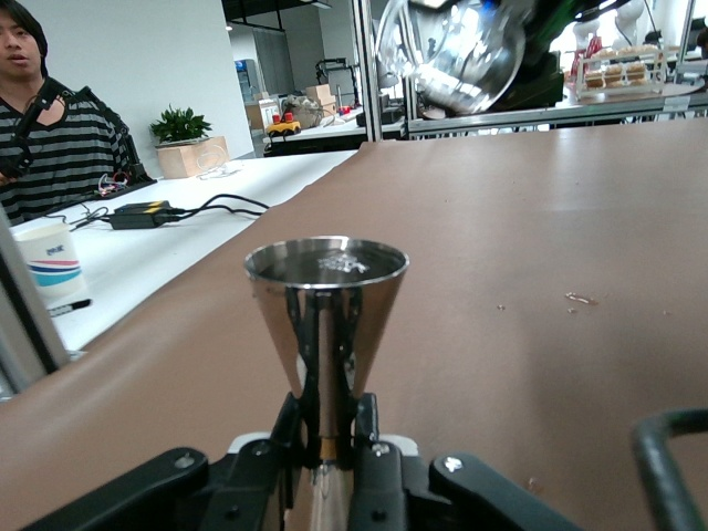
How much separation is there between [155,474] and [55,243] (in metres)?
0.561

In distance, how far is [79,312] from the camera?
50.0 cm

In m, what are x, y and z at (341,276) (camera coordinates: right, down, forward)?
(-0.005, 0.002, 0.130)

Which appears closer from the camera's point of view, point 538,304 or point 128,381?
point 128,381

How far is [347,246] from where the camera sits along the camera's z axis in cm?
13.7

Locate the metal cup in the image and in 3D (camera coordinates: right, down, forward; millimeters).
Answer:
[326,315], at (-7, 11, 101)

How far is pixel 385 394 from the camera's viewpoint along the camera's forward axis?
0.995 ft

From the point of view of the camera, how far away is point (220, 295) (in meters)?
0.486

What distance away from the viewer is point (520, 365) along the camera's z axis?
31.3cm

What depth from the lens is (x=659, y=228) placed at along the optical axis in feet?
1.659

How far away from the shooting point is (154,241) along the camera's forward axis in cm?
74.2

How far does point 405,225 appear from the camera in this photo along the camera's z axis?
2.067ft

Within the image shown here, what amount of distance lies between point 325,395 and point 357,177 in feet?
2.918

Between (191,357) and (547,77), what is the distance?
1919 millimetres

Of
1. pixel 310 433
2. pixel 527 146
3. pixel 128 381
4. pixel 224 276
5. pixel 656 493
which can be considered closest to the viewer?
pixel 310 433

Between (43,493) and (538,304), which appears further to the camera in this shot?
(538,304)

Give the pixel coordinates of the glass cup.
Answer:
(454, 50)

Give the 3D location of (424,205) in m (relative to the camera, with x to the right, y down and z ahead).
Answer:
(0.111, -0.108, 0.714)

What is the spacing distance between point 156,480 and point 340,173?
99.2 cm
